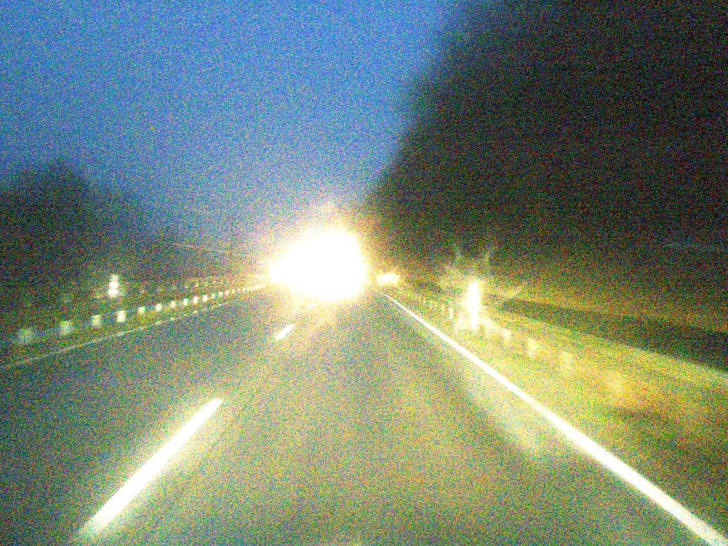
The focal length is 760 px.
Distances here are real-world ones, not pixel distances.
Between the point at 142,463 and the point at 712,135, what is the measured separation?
47.4 ft

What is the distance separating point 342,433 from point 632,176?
13.1m

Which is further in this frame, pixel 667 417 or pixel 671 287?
pixel 671 287

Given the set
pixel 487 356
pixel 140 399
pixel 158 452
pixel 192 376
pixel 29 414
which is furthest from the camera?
pixel 487 356

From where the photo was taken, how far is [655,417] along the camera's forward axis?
26.0 feet

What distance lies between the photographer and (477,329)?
17450 mm

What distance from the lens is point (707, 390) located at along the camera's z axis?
20.9ft

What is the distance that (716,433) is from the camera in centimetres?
722

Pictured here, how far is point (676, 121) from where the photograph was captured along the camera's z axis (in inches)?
637

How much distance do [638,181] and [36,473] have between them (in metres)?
15.2

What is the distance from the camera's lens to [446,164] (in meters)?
43.4

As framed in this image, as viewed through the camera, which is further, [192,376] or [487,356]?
[487,356]

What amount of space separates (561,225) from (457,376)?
13721mm

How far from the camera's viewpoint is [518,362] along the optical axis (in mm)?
11619

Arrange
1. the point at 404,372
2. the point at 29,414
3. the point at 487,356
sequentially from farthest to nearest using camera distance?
the point at 487,356 > the point at 404,372 > the point at 29,414

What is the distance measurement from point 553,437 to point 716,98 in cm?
966

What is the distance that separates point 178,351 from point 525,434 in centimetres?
785

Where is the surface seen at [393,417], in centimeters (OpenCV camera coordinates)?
(30, 139, 766)

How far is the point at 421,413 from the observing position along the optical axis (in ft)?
26.3

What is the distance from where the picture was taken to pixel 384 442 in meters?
6.68

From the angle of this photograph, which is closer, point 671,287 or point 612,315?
point 671,287

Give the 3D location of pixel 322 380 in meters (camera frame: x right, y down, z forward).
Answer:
(-0.54, 1.34, 9.97)

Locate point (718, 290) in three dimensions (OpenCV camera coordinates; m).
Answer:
(4.84, 0.23, 10.35)
